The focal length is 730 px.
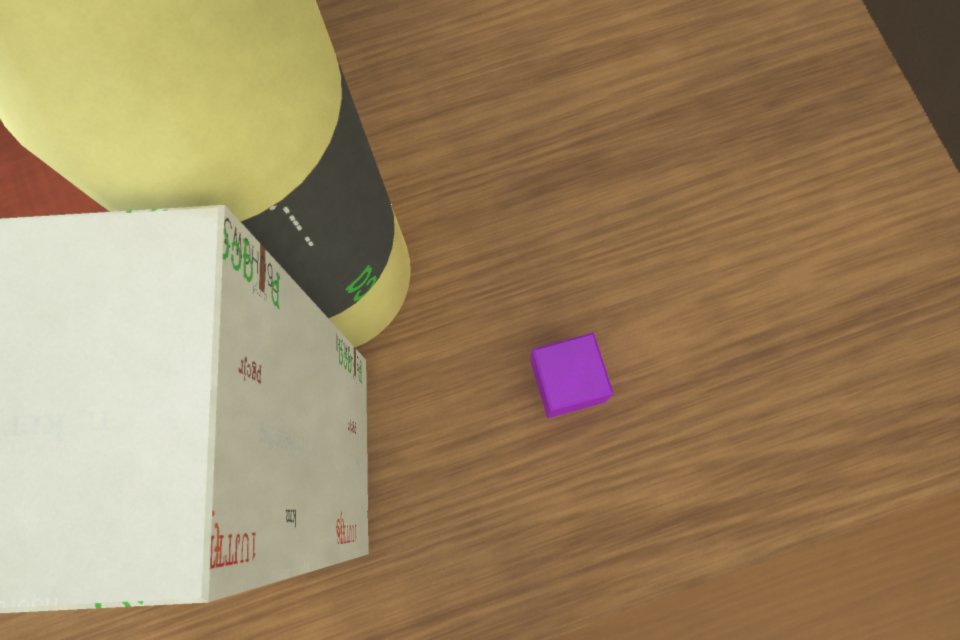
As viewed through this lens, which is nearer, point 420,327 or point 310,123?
point 310,123

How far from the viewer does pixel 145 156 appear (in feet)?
0.392

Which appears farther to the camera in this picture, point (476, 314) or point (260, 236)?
point (476, 314)

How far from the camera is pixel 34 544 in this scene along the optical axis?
0.112m

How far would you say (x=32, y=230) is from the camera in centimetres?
12.6

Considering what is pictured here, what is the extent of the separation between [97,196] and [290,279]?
4.3 cm

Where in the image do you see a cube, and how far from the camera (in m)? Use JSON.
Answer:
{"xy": [570, 375], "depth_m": 0.232}

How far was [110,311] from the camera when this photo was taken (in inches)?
4.78

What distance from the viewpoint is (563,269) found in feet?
0.864

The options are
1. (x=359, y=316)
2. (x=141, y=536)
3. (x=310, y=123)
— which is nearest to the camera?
(x=141, y=536)

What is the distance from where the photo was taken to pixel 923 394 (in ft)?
0.813

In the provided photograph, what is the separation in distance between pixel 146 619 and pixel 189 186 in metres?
0.173

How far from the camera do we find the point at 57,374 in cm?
11.9

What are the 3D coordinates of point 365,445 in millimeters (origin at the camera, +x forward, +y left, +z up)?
(244, 38, -42)

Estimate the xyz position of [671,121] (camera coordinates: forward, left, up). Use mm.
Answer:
(277, -73, 76)

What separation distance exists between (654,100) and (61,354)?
22.8cm

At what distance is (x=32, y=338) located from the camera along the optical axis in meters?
0.121

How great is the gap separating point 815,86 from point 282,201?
223mm
